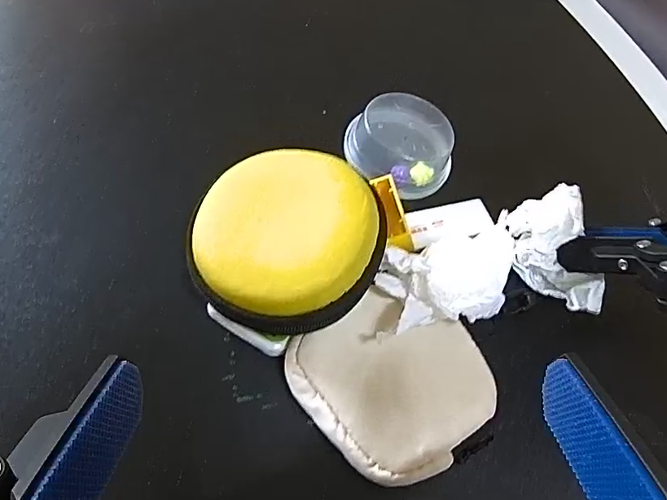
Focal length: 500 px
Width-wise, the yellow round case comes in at 0.07 metres.
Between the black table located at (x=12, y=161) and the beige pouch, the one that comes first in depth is the beige pouch.
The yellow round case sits 0.18 metres from the camera.
